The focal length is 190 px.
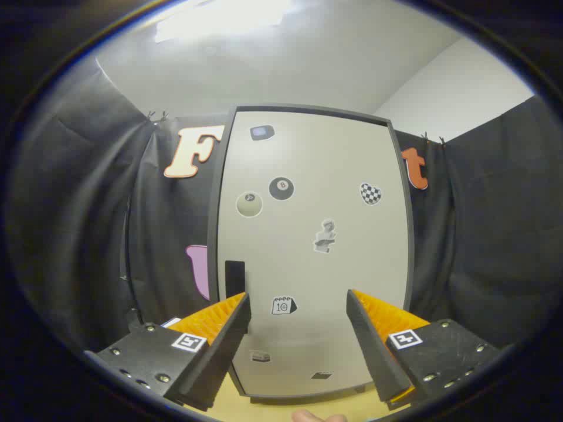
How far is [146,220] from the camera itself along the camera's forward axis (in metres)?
0.735

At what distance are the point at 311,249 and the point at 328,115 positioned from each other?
1.049 feet

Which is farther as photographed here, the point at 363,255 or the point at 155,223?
the point at 155,223

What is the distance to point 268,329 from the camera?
0.258 metres

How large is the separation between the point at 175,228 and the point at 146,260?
0.245 meters

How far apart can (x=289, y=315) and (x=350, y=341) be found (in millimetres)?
136

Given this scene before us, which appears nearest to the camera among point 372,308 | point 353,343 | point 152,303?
point 372,308

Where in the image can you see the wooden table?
(272, 410)

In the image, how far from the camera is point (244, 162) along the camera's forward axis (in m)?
0.322

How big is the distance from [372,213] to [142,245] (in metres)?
0.924

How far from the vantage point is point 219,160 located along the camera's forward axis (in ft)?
1.055

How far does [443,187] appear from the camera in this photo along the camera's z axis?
81.7cm

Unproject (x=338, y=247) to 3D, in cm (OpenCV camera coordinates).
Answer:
(9.0, 6.7, 29.3)

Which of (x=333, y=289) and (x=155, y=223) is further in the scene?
(x=155, y=223)

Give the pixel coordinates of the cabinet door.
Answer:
[312,246]

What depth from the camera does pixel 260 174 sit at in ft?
1.043

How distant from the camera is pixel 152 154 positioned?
2.645 feet

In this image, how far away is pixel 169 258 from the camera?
0.699 meters

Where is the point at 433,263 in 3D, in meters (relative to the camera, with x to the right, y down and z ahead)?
(0.829, 0.327, 0.775)
